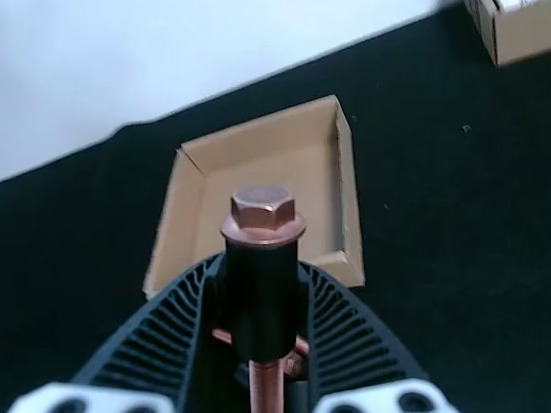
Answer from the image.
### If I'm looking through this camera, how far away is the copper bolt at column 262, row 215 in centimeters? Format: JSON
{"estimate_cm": 11.1}

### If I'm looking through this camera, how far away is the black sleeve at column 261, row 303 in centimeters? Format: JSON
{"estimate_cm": 11.8}

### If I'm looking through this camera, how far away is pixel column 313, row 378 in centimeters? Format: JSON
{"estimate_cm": 8.7}

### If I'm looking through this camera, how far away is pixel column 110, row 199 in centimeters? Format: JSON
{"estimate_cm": 48.6}

